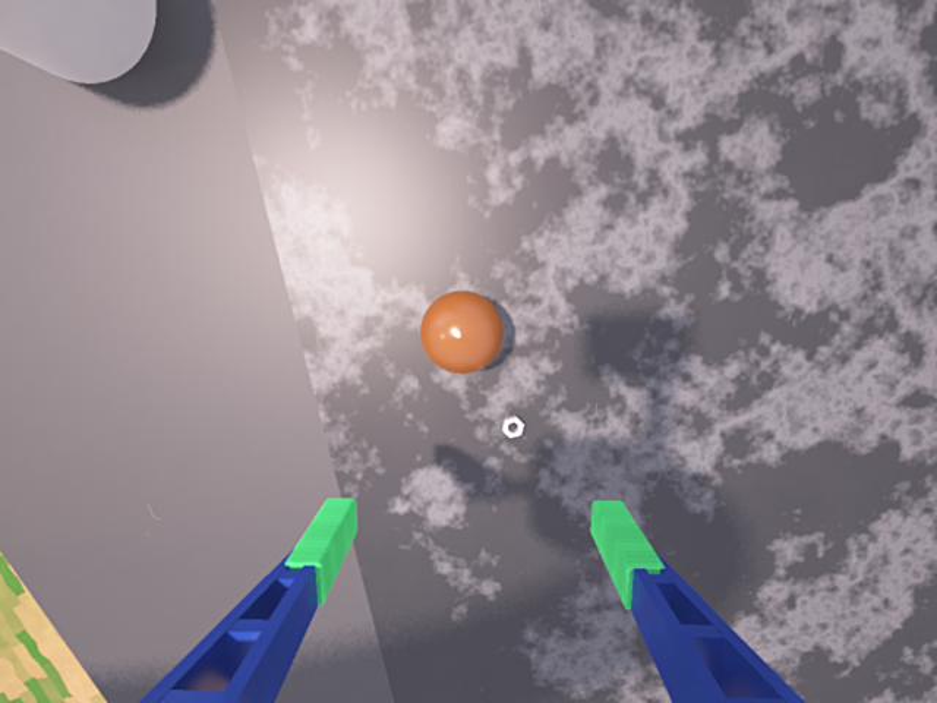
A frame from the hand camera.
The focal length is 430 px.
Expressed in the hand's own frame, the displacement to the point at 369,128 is 0.05 m left, 0.15 m up and 0.09 m forward.
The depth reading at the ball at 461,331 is 0.18 m.
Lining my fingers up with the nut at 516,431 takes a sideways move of 0.02 m right.
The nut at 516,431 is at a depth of 0.23 m.
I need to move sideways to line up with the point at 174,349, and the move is 0.16 m left.
